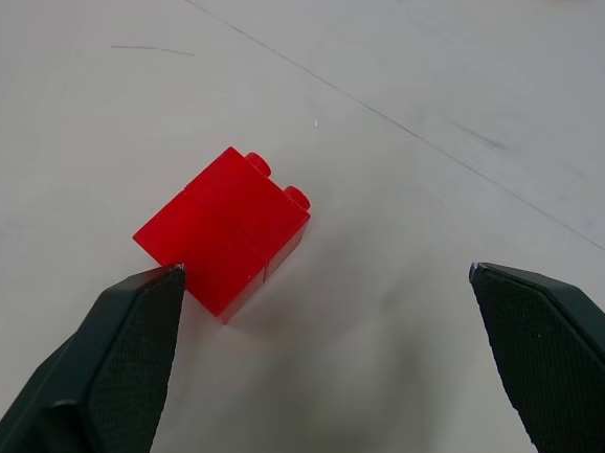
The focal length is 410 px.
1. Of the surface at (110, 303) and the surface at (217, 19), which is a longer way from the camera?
The surface at (217, 19) is further.
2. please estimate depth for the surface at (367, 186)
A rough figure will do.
Estimated at 178 mm.
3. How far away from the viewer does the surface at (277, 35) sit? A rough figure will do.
Roughly 219 mm.
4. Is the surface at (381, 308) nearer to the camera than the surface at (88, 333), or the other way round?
The surface at (88, 333) is closest.
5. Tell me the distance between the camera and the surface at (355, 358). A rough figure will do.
Close to 131 mm.
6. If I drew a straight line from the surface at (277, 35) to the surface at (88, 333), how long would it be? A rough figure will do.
Roughly 196 mm.
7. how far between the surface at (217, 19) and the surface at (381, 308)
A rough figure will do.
Looks like 167 mm.
